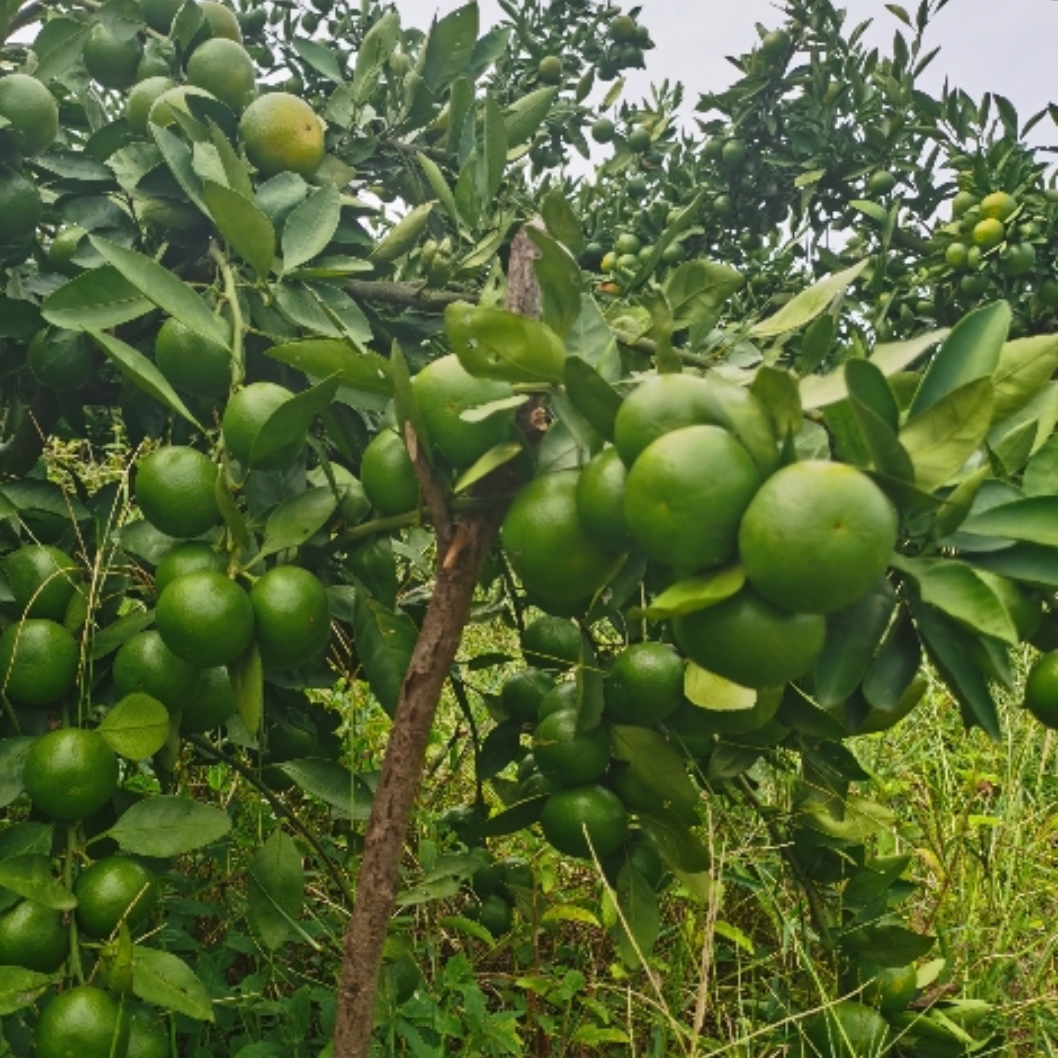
Edge to edge, the citrus fruit @ (818, 536) spans 6.1 centimeters.
The width across the green leaf @ (163, 291) works out to 3.9 centimeters.
